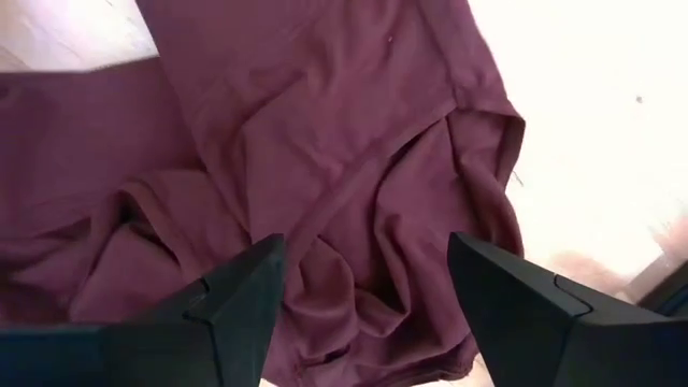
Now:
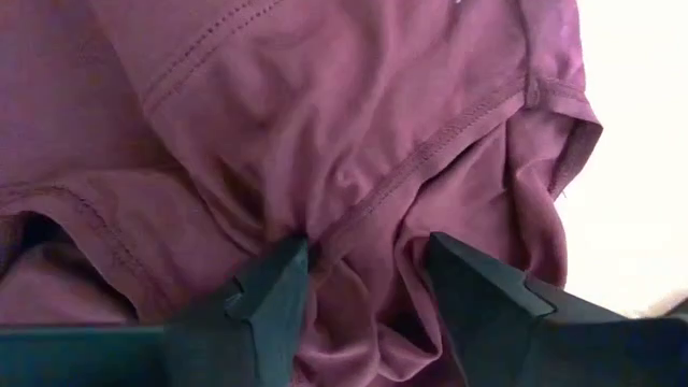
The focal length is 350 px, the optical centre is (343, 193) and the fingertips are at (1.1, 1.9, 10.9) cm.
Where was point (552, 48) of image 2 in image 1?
[467, 65]
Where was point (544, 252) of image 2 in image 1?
[499, 223]
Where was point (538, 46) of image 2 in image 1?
[454, 64]
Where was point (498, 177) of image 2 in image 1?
[450, 164]
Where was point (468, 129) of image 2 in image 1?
[411, 127]
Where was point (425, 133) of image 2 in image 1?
[377, 133]
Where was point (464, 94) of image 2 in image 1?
[406, 102]
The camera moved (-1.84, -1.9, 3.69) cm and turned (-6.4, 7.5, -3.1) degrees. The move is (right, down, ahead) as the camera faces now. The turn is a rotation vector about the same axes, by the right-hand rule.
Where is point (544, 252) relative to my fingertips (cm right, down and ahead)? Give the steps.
In image 1: (499, 223)
Lens distortion: small
Without the rotation = (499, 223) rotated by (6.4, -7.5, 3.1) degrees = (446, 190)
Disparity in x = 446 - 544 = -98 px
Pixels from centre = 446 - 343 = 103 px
Depth = (focal length * move right - pixels from centre * move ahead) / disparity = (350 * (-1.84) - 103 * 3.69) / (-98) = (-644 - 380.07) / (-98) = -1024.07 / (-98) = 10.4 cm
Right of the camera = (x - centre x) * depth / focal length = (544 - 343) * 10.4 / 350 = 6.0 cm
Down from the camera = (y - centre y) * depth / focal length = (252 - 193) * 10.4 / 350 = 1.8 cm
Offset = (right, down, depth) - fingertips = (6.0, 1.8, 10.4) - (1.1, 1.9, 10.9) = (4.9, -0.1, -0.5) cm
Is that point where the fingertips would close? maybe
